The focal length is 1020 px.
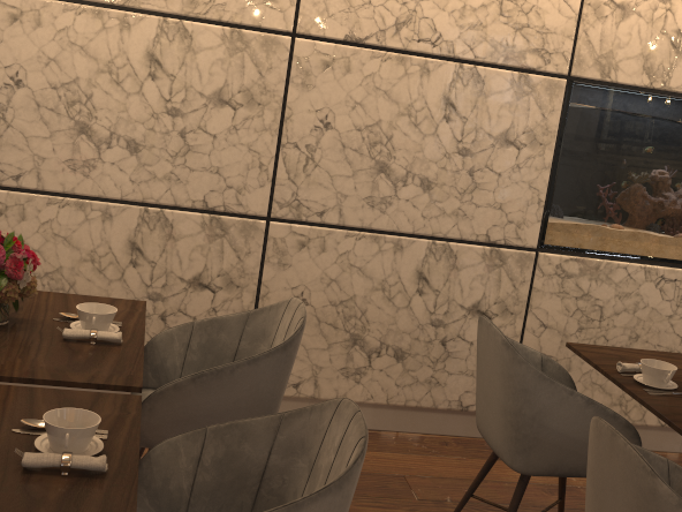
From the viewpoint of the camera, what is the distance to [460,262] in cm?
460

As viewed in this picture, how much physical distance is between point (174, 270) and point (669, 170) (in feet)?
7.57

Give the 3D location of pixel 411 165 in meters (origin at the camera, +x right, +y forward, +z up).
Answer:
(0.31, 4.46, 0.40)

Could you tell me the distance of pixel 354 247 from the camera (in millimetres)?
4495

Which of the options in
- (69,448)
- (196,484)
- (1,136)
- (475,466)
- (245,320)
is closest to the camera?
(69,448)

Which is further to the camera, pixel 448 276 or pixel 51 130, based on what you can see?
pixel 448 276

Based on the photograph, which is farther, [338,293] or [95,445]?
[338,293]

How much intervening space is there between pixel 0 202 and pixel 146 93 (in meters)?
0.74

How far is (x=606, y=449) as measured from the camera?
2506 millimetres

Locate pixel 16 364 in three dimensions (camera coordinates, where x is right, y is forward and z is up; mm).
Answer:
(-867, 2750, -290)

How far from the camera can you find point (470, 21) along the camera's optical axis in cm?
437

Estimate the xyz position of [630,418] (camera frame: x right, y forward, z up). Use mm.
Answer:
(1393, 4916, -777)

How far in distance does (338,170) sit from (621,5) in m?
1.46

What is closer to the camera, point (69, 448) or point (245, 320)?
point (69, 448)

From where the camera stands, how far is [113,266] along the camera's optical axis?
4.33m

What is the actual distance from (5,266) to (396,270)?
2.01 meters

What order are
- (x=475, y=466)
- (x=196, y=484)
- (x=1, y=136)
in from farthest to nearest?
(x=475, y=466)
(x=1, y=136)
(x=196, y=484)

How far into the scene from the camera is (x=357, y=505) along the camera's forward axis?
12.8 feet

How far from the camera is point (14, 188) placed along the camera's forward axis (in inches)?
166

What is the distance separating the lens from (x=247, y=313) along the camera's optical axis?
11.4 ft

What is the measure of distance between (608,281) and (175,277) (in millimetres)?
1989

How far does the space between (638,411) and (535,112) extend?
5.08ft

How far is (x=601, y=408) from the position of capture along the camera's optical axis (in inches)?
127
